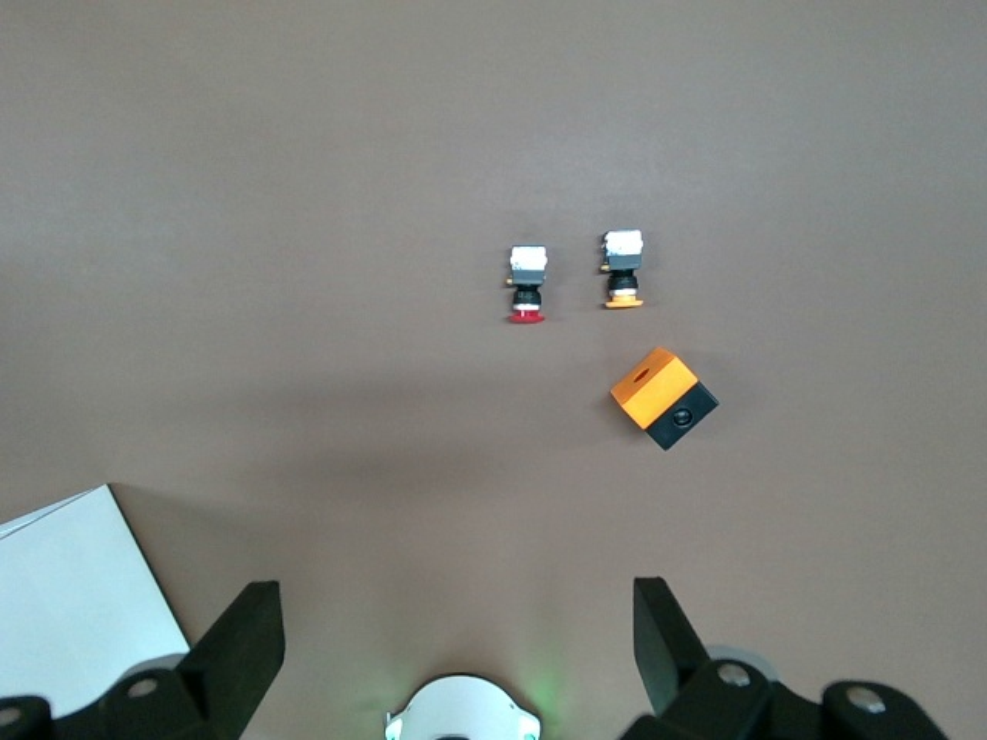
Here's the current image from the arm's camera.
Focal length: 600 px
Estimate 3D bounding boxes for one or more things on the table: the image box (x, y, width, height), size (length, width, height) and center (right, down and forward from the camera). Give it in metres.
- small toy figurine: [611, 348, 108, 102], [0.073, 0.070, 0.077], [0.168, 0.023, 0.610] m
- small toy figurine: [601, 230, 42, 78], [0.073, 0.038, 0.031], [0.130, -0.103, 0.612] m

